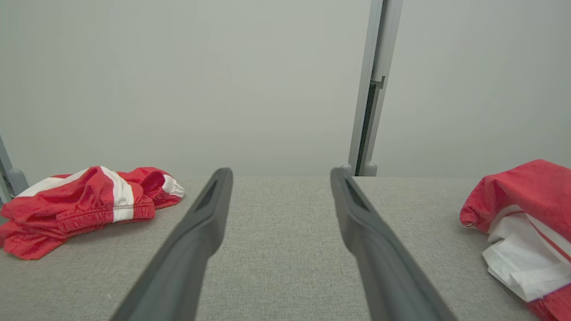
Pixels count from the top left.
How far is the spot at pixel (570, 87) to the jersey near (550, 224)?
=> 86.5 cm
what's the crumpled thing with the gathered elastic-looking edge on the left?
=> a red and white garment
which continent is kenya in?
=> kenya is in africa.
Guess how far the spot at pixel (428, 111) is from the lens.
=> 74.9 cm
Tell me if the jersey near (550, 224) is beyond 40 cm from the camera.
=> no
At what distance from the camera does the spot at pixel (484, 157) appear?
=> 80.6 cm
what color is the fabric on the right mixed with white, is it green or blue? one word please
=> red
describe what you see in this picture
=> two crumpled pieces of red and white fabric lie on either side of a grey speckled surface, with a gripper's two dark fingers in front and a pale wall behind.
